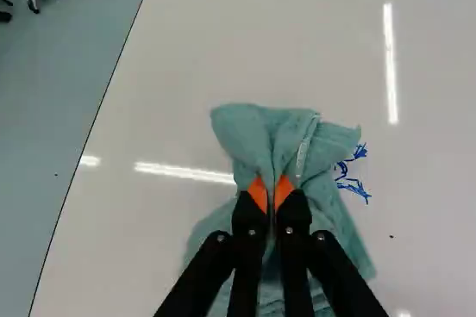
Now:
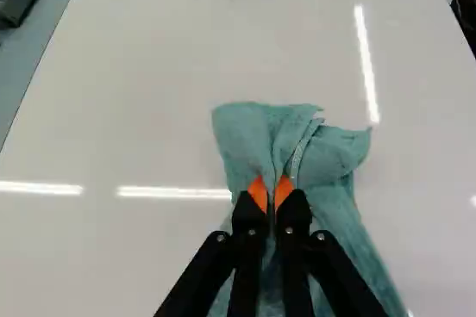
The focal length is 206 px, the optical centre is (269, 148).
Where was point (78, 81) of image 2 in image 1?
[175, 40]
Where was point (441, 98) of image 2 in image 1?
out of view
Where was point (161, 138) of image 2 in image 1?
[252, 95]
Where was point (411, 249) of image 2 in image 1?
[471, 207]
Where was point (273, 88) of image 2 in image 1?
[351, 61]
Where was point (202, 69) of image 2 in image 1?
[286, 39]
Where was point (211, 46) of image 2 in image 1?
[294, 20]
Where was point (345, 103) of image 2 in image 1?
[416, 81]
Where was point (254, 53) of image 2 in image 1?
[333, 30]
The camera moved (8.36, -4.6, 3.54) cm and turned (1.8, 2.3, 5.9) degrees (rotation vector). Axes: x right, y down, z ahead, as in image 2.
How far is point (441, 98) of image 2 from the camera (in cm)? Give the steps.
In image 1: out of view, so can't triangulate
Depth by eye ≈ 24.9 cm
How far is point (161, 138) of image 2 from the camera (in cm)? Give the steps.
In image 1: (252, 95)
Lens distortion: small
Without the rotation = (252, 95) rotated by (-1.8, -2.3, -5.9) degrees = (239, 104)
Parallax in x = 239 − 161 = 78 px
Pixels from centre = 239 − 269 = -30 px
Depth = (focal length × move right − pixels from centre × move ahead) / parallax = (206 × 8.36 − (-30) × 3.54) / 78 = (1722.16 − (-106.2)) / 78 = 1828.36 / 78 = 23.4 cm
